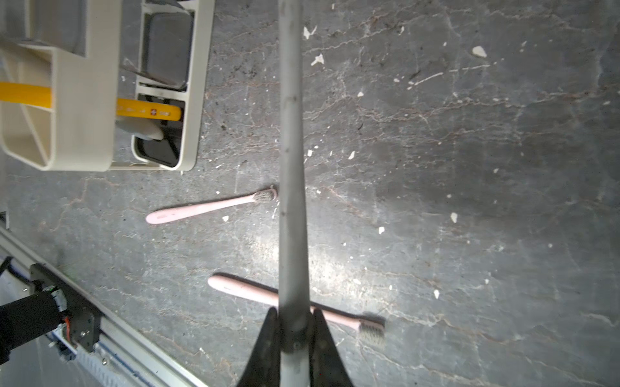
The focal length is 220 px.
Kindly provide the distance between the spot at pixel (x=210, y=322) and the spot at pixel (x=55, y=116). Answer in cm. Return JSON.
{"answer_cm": 22.6}
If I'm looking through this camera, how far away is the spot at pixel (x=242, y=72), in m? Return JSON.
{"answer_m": 0.211}
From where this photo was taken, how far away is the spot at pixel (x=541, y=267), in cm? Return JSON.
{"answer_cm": 14.3}
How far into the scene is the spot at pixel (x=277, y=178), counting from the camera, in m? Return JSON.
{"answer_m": 0.207}
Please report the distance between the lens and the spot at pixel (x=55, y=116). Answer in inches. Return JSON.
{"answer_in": 5.2}
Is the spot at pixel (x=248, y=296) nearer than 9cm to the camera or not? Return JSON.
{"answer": false}
